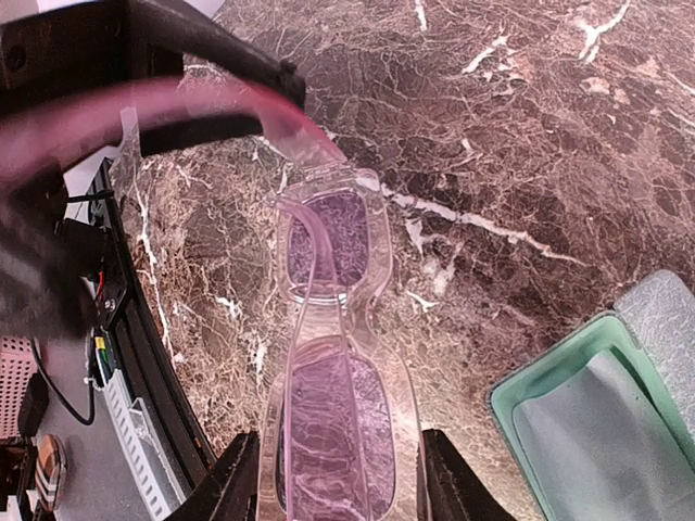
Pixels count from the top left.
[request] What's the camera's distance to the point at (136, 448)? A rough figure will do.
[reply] That's 0.28 m.
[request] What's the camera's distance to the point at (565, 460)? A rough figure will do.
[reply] That's 0.12 m.
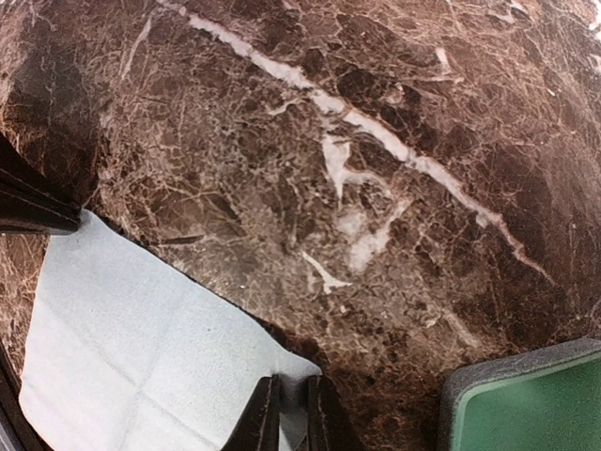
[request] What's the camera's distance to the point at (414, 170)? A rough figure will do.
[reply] That's 0.10 m.
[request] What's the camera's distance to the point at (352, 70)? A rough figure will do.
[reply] That's 0.10 m.
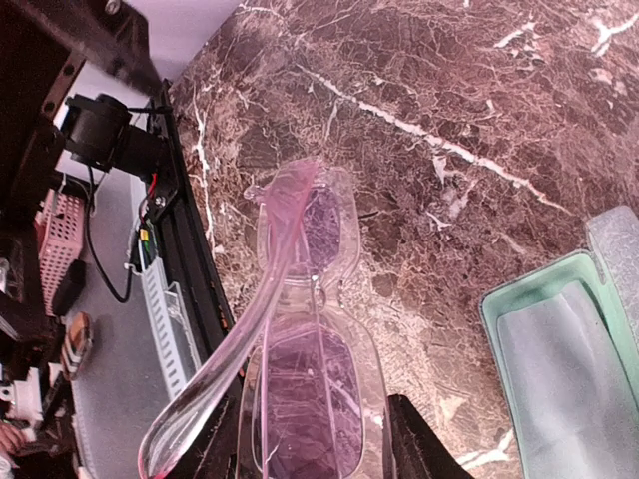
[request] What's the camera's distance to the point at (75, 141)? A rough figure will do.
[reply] That's 0.31 m.
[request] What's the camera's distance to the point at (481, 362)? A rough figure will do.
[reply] That's 0.16 m.
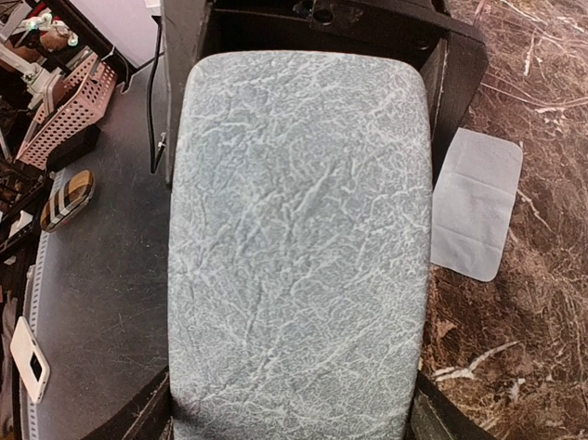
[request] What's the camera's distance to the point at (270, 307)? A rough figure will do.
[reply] That's 0.07 m.
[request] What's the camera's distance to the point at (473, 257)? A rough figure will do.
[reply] That's 0.23 m.
